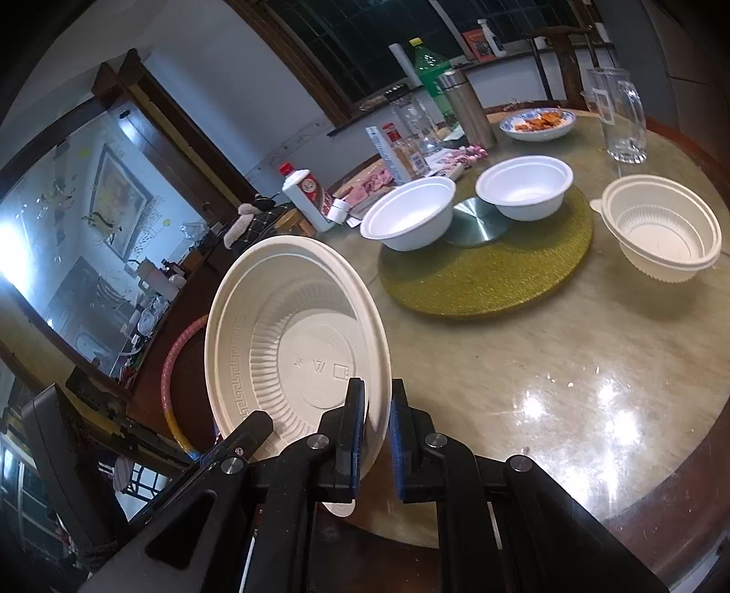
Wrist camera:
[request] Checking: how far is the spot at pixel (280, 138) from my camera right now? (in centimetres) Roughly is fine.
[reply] Depth: 157 cm.
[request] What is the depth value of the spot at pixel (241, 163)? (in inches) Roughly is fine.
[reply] Close to 68 in.
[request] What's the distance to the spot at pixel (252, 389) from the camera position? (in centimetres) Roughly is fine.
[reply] About 19 cm.
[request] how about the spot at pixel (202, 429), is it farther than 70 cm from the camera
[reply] Yes.
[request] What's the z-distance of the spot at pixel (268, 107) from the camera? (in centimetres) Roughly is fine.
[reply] 139 cm.
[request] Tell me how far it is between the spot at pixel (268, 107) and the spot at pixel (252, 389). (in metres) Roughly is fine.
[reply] approx 1.96 m
